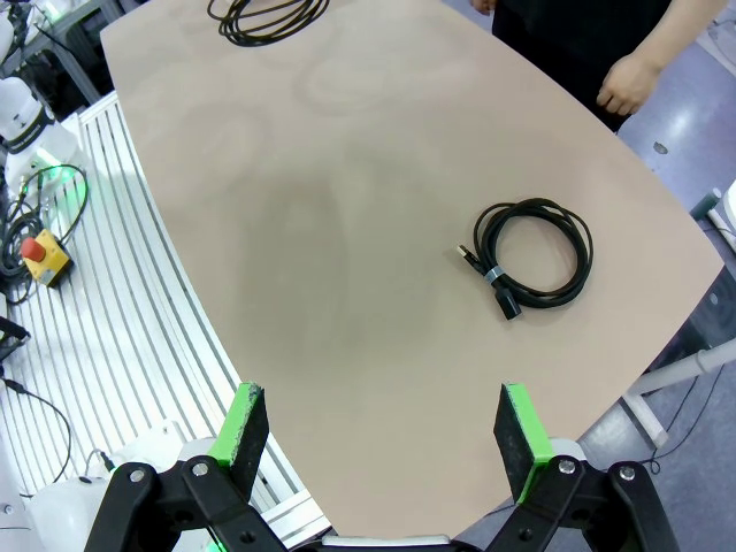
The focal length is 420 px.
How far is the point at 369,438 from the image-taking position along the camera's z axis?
0.384 meters

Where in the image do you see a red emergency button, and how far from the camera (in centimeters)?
(39, 254), 57.4 centimeters

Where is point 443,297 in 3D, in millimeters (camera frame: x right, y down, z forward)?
(78, 13, 434)

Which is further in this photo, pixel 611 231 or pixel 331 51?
pixel 331 51

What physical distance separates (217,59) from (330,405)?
0.597 meters

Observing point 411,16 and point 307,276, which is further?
point 411,16

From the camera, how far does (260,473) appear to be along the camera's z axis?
512 millimetres

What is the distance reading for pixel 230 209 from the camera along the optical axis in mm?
488

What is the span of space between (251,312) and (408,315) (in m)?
0.170

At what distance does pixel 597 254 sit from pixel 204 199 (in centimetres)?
49.5

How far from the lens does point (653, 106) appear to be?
1717 mm

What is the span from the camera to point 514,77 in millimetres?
553

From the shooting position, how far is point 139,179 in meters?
0.709

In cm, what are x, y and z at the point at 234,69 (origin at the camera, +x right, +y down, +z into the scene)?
(-22.4, -35.6, 59.2)

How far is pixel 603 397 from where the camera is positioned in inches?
15.08

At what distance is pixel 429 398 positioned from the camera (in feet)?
1.299

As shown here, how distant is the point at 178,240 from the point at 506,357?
407 millimetres

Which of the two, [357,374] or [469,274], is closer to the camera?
[357,374]
